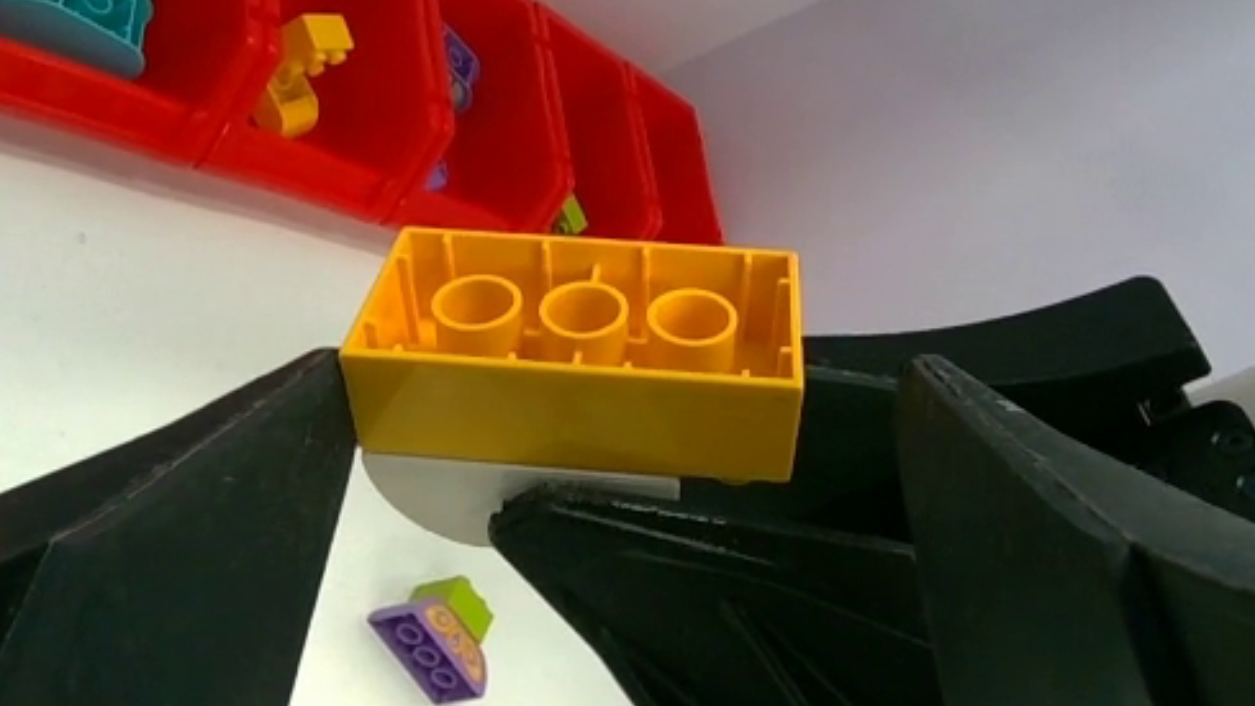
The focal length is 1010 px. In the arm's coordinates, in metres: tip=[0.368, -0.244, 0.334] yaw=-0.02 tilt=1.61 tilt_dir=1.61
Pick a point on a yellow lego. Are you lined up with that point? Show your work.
Yellow lego: pixel (578, 347)
Where the gripper would land if it went straight down: (620, 372)
Error right in the picture ≈ -0.015 m
Error up in the picture ≈ -0.006 m (measured in the arm's xy plane; from this camera angle, the point appears above the landing spot)
Picture right, in the arm's axes = (cos(yaw), sin(yaw)) = (cos(-0.02), sin(-0.02)) = (1.000, -0.020)
Picture up, in the arm's axes = (-sin(yaw), cos(yaw)) = (0.020, 1.000)
Move = error right * picture right + error up * picture up = -0.015 * (1.000, -0.020) + (-0.006) * (0.020, 1.000) = (-0.015, -0.006) m
New position = tip + move = (0.368, -0.244) + (-0.015, -0.006) = (0.353, -0.250) m
Length of the move = sqrt((-0.015)^2 + (-0.006)^2) = 0.016 m
Lined up (within 0.02 m)? 0.016 < 0.02, so yes
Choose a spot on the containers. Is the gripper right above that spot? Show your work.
Containers: pixel (1, 103)
Where the gripper would land if it went straight down: (620, 372)
Error right in the picture ≈ -0.028 m
Error up in the picture ≈ 0.214 m
Picture right, in the arm's axes = (cos(yaw), sin(yaw)) = (cos(-0.02), sin(-0.02)) = (1.000, -0.020)
Picture up, in the arm's axes = (-sin(yaw), cos(yaw)) = (0.020, 1.000)
Move = error right * picture right + error up * picture up = -0.028 * (1.000, -0.020) + 0.214 * (0.020, 1.000) = (-0.024, 0.215) m
New position = tip + move = (0.368, -0.244) + (-0.024, 0.215) = (0.344, -0.029) m
Length of the move = sqrt((-0.024)^2 + 0.215^2) = 0.216 m
Lined up (within 0.02 m)? 0.216 >= 0.02, so no
